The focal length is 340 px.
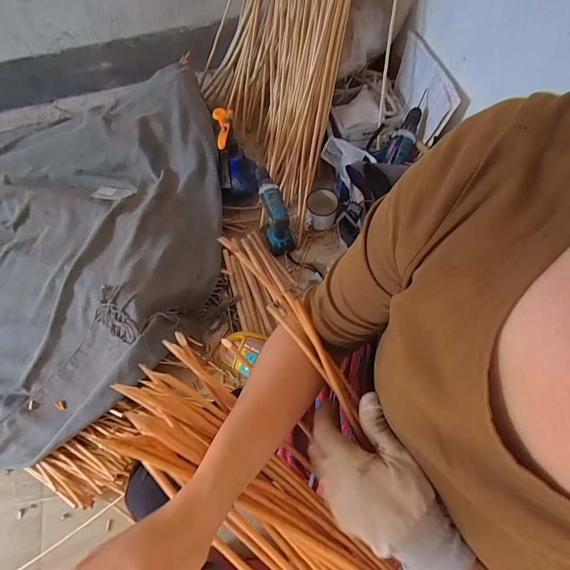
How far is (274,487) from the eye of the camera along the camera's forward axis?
35.0 cm

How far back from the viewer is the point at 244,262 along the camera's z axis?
962mm

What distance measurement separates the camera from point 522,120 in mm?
191

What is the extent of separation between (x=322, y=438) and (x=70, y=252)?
0.870 metres

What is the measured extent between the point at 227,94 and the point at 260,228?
0.506 meters

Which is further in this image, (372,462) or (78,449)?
(78,449)

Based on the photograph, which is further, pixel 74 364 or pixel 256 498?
pixel 74 364

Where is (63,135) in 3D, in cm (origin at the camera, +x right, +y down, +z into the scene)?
(-62.9, -42.3, 97.3)

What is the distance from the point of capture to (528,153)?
188mm

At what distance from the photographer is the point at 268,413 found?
33.3cm

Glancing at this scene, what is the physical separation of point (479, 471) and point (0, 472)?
1068 millimetres

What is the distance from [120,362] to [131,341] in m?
0.053

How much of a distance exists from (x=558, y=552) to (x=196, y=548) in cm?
22.8

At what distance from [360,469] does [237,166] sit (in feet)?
2.801

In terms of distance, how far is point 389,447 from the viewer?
31.6 cm

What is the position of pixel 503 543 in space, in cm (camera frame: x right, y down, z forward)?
(14.8, 17.5, 23.2)

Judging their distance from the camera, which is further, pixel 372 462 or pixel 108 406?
pixel 108 406

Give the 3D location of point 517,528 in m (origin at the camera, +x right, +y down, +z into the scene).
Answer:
(0.148, 0.154, 0.217)

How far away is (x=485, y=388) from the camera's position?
8.51 inches

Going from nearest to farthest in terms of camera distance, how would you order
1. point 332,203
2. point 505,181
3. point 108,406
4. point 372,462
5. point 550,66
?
point 505,181
point 372,462
point 550,66
point 108,406
point 332,203

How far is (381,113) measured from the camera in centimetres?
97.7

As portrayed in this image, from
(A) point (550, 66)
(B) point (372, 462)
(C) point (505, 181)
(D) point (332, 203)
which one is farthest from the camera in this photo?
(D) point (332, 203)

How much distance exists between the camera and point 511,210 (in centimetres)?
19.5
